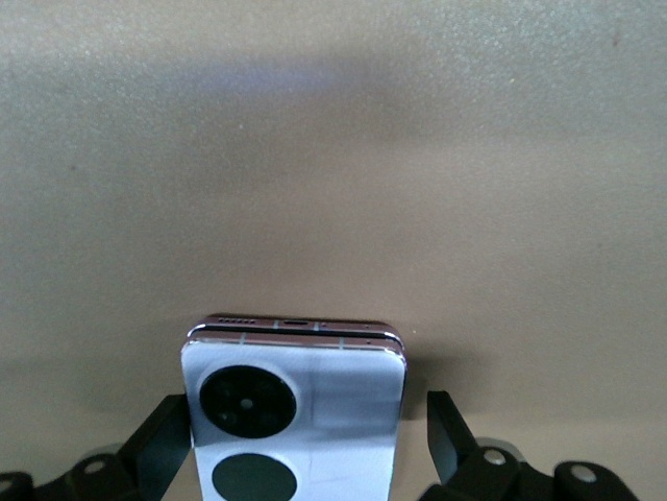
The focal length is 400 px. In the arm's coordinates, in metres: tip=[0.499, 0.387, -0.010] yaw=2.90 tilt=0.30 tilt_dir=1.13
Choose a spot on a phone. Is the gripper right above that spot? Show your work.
Phone: at (295, 399)
Where the gripper would land: (309, 399)
Gap right in the image ≈ -0.001 m
Gap up in the image ≈ 0.025 m
Image right, in the arm's axes = (cos(yaw), sin(yaw)) = (cos(2.90), sin(2.90)) = (-0.971, 0.239)
Image up, in the arm's axes = (-sin(yaw), cos(yaw)) = (-0.239, -0.971)
Move = gap right × image right + gap up × image up = -0.001 × (-0.971, 0.239) + 0.025 × (-0.239, -0.971) = (-0.005, -0.025) m
Target = tip + move = (0.499, 0.387) + (-0.005, -0.025) = (0.494, 0.362) m
Length of the move = √((-0.005)² + (-0.025)²) = 0.025 m
Lined up (within 0.02 m)? 0.025 ≥ 0.02, so no
